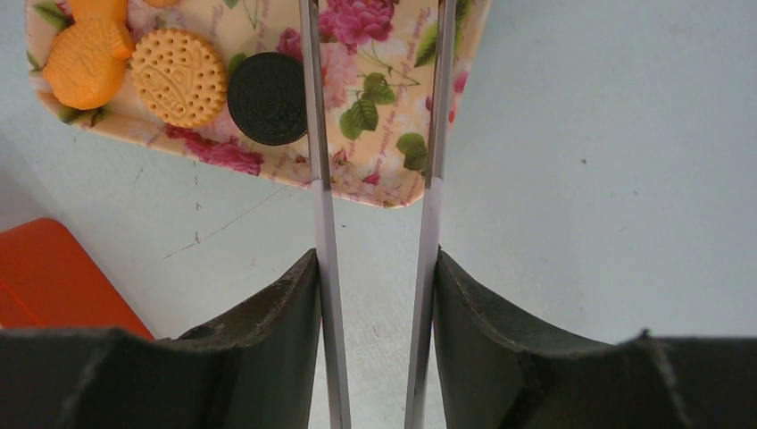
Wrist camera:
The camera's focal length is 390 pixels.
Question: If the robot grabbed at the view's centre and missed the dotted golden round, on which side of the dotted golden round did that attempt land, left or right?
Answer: Right

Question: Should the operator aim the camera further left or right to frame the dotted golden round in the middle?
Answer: Left

